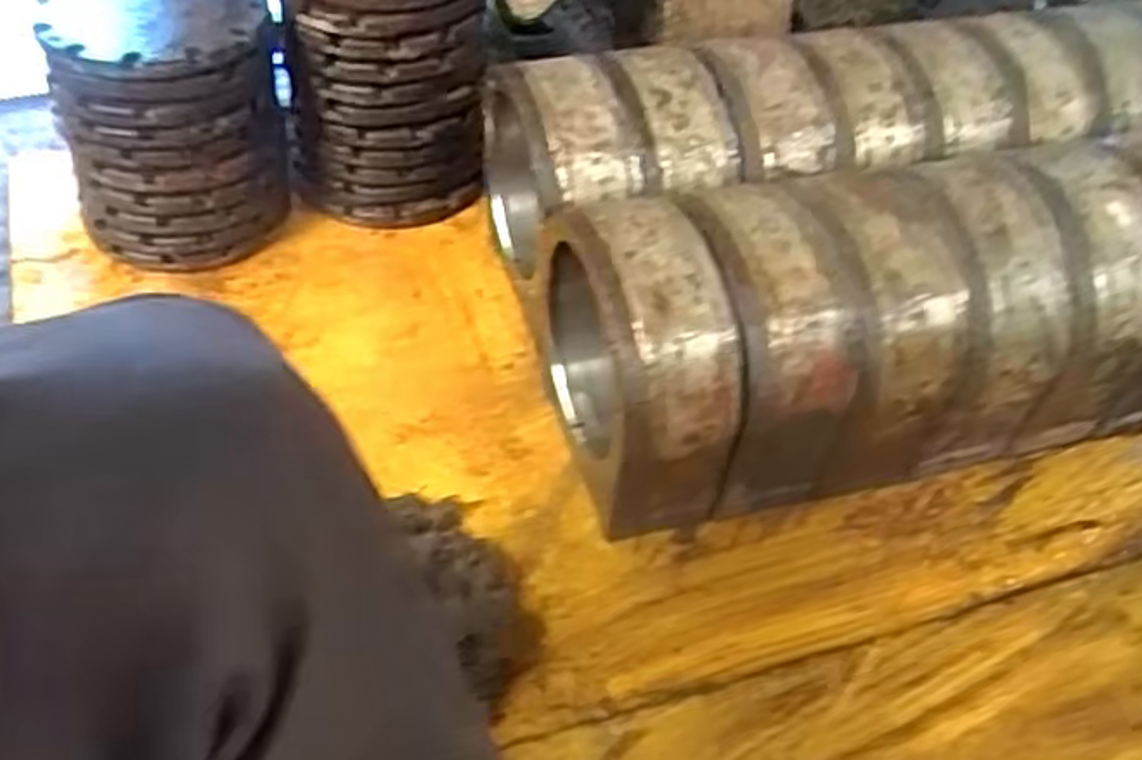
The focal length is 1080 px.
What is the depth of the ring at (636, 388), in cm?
88.0
